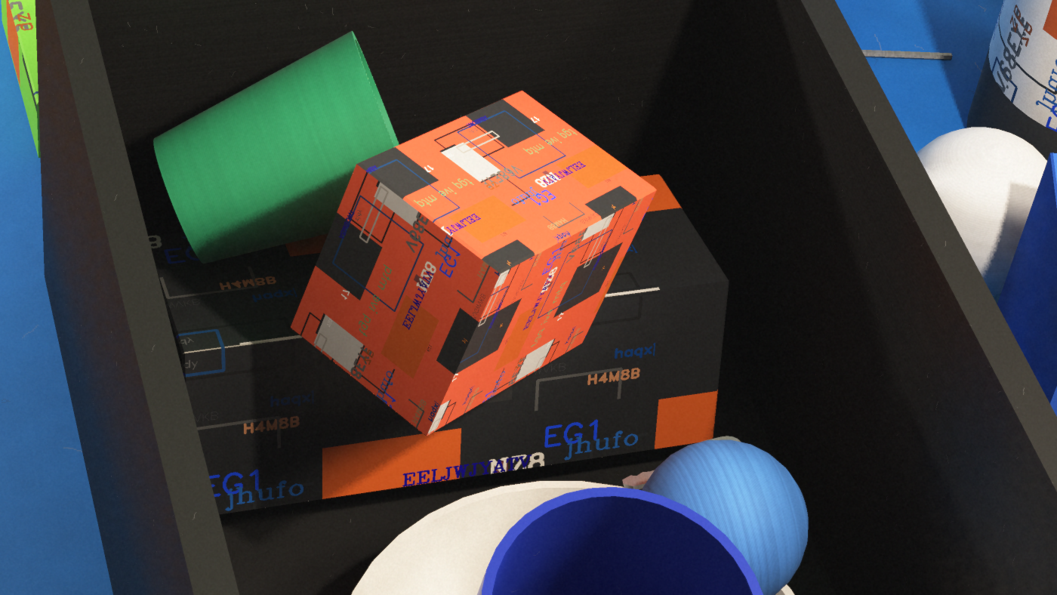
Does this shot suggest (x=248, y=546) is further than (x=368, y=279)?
Yes

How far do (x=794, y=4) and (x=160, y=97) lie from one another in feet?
0.741

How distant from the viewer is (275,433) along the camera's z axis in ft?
2.944

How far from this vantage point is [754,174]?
96.2 centimetres

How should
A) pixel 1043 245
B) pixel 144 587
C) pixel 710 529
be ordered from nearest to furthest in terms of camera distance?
pixel 710 529 < pixel 144 587 < pixel 1043 245

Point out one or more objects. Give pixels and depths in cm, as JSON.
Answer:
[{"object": "box", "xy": [469, 258], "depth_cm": 80.6}]

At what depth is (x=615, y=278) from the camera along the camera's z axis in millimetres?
917

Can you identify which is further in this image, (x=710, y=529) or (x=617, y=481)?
(x=617, y=481)

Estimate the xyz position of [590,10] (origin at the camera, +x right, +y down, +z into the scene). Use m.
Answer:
(0.023, -0.105, 0.963)

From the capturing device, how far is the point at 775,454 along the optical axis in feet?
3.208

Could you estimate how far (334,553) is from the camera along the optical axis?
925 millimetres

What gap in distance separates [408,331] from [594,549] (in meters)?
0.098

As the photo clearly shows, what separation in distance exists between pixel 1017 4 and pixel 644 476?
28.2 centimetres

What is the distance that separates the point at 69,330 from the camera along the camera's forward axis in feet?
3.074

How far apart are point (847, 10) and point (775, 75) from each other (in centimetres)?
24.5

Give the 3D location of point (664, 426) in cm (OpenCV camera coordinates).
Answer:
(4.9, 4.6, 94.7)

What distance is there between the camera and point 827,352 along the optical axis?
0.916 m

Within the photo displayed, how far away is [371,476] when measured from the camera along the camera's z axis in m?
0.920
